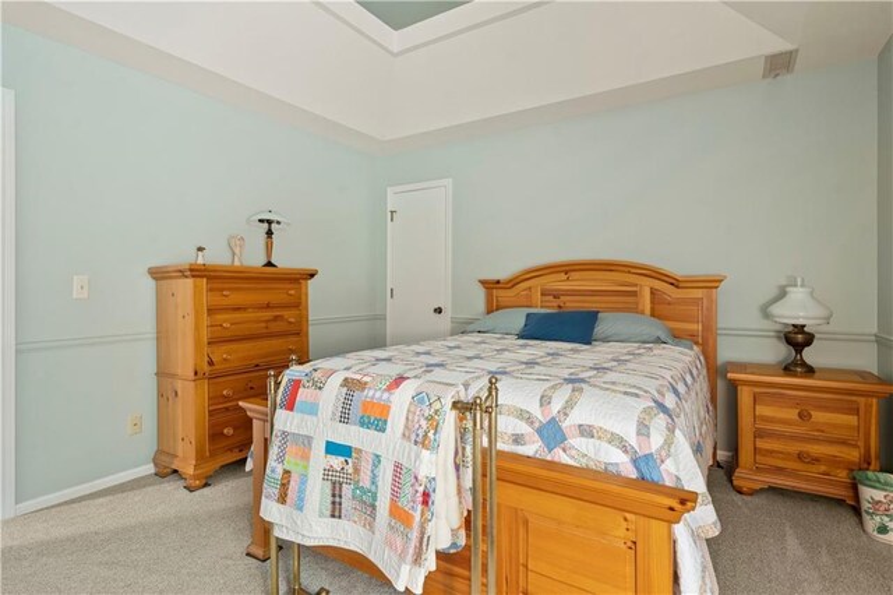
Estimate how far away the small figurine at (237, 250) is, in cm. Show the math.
Edge pixels: (236, 234), (236, 265)
Actual size ≈ 21.9 cm
Size in pixels = 265 - 234 = 31 px
Focal length ≈ 480 px
Depth = focal length × actual size / size in pixels = 480 × 21.9 / 31 = 339.1 cm
